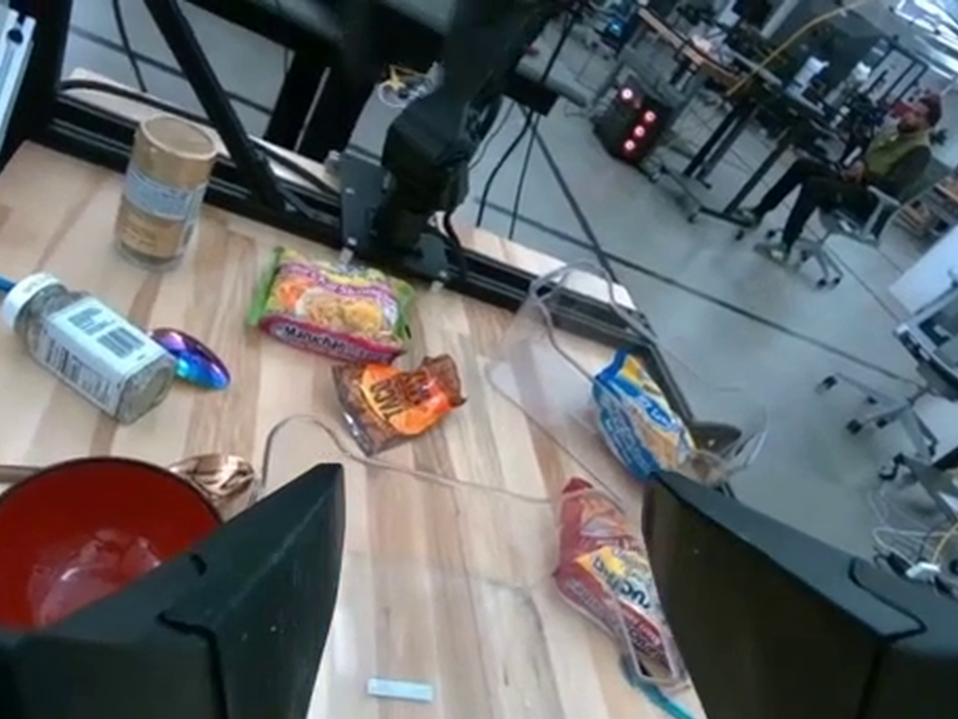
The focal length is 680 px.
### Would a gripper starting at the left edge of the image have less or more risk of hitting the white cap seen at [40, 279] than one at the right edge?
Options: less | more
more

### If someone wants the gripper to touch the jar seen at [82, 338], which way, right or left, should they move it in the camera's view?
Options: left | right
left

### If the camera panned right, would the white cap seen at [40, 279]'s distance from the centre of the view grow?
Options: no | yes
yes

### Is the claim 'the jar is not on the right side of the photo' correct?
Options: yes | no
yes

